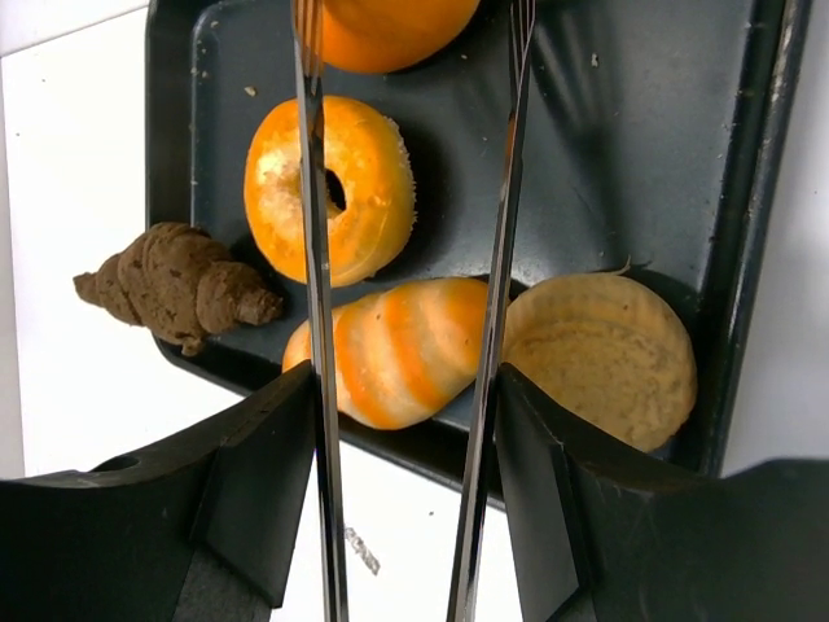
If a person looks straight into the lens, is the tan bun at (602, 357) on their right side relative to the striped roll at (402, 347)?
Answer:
No
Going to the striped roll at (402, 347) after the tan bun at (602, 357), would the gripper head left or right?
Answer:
Left
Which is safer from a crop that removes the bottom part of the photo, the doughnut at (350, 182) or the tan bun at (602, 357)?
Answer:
The doughnut
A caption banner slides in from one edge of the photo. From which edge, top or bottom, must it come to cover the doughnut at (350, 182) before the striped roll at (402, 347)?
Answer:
Top
